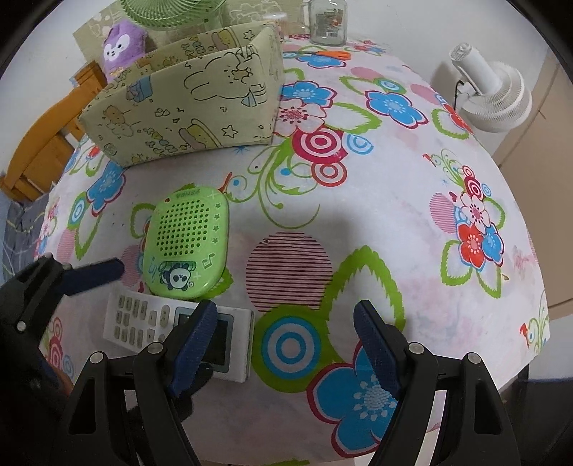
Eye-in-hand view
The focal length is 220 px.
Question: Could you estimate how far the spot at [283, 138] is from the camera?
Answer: Approx. 7.6 inches.

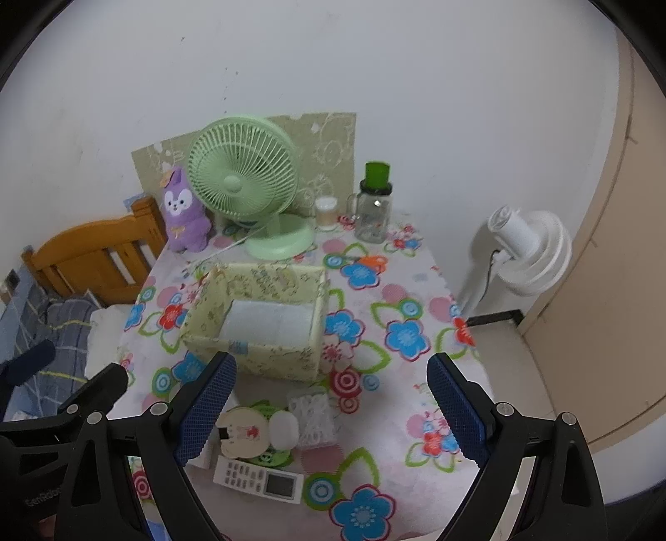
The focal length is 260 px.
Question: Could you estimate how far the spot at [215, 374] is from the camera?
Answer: Approx. 3.6 inches.

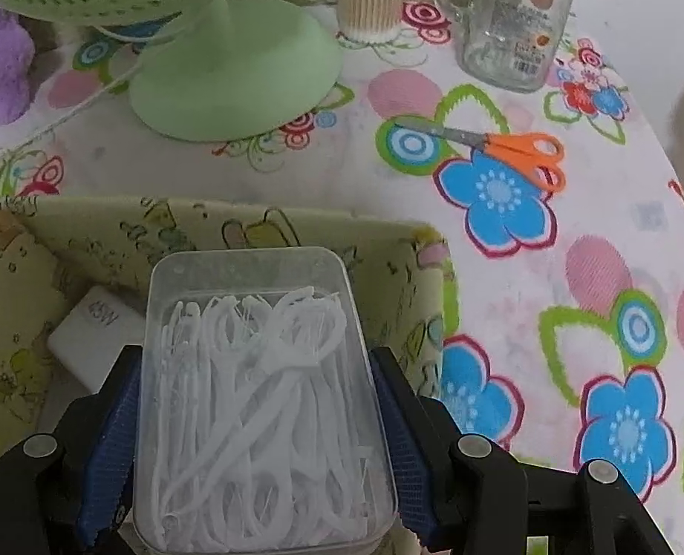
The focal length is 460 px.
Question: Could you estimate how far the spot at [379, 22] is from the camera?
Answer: Approx. 13.2 inches.

